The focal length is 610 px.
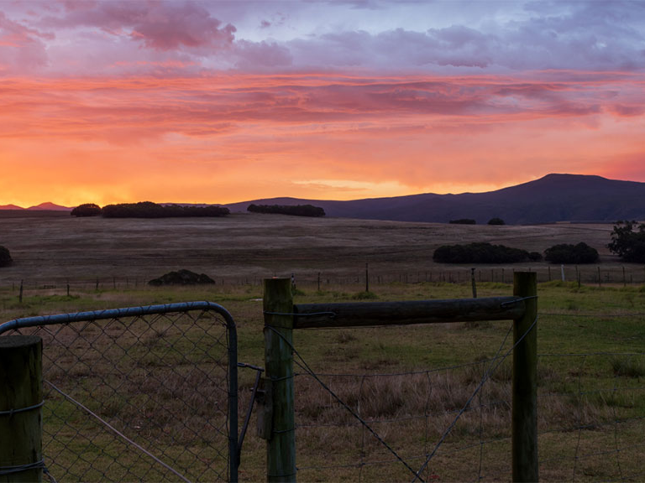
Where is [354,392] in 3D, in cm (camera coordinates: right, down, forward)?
(49, 231, 934)

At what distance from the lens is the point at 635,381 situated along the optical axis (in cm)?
1066

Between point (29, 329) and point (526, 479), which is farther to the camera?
point (29, 329)

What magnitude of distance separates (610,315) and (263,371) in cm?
1770

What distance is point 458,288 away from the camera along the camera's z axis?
3236 cm

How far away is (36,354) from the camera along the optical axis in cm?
210

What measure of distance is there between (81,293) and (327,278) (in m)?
19.6

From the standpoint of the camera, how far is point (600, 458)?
22.7ft

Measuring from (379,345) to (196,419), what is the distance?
705 centimetres

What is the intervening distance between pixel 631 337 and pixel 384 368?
7917 millimetres

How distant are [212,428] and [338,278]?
1557 inches

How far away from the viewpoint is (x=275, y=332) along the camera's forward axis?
11.2 feet

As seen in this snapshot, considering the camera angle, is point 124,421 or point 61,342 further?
point 61,342

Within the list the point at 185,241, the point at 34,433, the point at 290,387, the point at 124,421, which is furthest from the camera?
the point at 185,241

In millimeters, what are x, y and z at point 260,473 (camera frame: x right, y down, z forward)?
(-675, 2541, 6737)

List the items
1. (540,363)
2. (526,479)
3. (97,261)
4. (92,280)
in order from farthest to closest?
(97,261) → (92,280) → (540,363) → (526,479)

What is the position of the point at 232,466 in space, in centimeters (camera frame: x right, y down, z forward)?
(-53, 132, 360)

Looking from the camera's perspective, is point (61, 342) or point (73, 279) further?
point (73, 279)

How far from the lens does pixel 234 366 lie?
3584 mm

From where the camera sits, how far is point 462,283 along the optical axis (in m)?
40.3

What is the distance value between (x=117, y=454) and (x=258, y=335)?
8.93 metres

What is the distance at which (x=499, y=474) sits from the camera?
6534 mm

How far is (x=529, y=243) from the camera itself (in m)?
74.2
